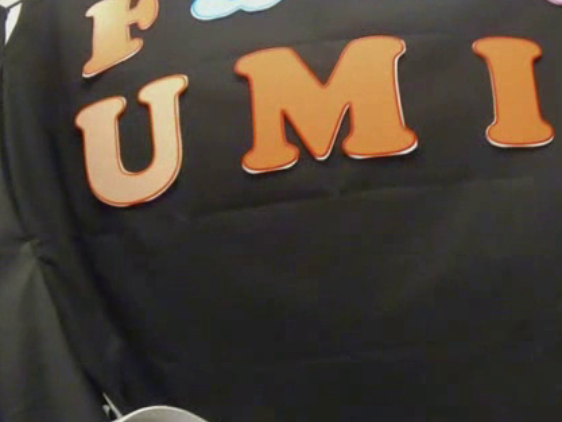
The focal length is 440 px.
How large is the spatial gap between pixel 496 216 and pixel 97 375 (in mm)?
1158

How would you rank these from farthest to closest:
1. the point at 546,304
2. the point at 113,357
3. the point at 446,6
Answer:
the point at 113,357
the point at 446,6
the point at 546,304

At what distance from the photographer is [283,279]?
1001 millimetres

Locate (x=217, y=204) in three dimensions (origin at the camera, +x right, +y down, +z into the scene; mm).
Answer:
(-149, -22, 1033)

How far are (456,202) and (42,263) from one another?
1.094 m

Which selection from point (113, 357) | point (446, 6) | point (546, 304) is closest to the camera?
point (546, 304)

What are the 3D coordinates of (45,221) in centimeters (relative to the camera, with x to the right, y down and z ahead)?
(-68.1, -1.0, 113.3)

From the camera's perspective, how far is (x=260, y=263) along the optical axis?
1.013 m

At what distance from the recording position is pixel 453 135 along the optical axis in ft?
3.093

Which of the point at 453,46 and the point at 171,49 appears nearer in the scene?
the point at 453,46

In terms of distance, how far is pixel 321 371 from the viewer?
99.0 centimetres

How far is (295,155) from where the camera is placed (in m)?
0.993

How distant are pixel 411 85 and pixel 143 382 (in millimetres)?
1126

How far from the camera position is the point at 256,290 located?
3.342 ft

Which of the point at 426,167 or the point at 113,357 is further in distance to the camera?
the point at 113,357

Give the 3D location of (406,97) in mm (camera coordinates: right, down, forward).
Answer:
(267, -309, 970)

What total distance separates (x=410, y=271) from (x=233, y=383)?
0.556 m

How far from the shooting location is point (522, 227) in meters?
0.894

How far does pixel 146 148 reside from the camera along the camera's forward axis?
108.9 centimetres

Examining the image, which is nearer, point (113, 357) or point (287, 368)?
point (287, 368)

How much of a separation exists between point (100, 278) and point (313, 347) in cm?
62.7

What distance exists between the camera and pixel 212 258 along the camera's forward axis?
1.041m

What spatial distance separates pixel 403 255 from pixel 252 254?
0.343 meters
